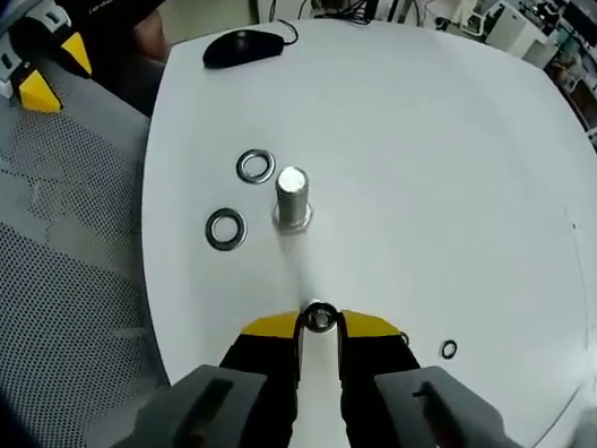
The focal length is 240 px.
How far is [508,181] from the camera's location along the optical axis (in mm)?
217

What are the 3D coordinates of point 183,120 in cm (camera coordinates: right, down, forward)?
(-13.2, -11.5, 23.0)

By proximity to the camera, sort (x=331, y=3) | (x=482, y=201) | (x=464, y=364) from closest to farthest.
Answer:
(x=464, y=364) → (x=482, y=201) → (x=331, y=3)

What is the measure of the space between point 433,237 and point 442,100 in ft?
0.668

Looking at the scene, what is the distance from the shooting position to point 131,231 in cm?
21.0

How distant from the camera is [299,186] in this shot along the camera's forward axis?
0.132 metres

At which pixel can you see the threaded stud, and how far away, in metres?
(292, 198), 0.137 metres

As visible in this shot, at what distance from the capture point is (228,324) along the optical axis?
0.564ft

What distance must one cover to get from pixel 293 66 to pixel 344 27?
0.161 metres

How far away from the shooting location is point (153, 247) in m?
0.188

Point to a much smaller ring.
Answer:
[449, 350]

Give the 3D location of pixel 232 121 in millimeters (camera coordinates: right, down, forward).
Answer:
(-71, -106, 228)

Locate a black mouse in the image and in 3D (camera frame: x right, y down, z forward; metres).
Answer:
(241, 46), at (-0.077, -0.226, 0.239)

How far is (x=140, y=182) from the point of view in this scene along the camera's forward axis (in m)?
0.229

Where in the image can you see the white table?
(442, 164)

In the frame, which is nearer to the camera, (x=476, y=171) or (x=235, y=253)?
(x=235, y=253)

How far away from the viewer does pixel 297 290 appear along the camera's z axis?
18.1 cm

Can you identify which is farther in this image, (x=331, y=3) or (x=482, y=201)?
(x=331, y=3)

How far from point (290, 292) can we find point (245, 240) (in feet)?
0.180

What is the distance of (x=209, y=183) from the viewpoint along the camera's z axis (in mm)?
206

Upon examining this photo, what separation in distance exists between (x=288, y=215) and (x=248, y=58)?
0.763ft
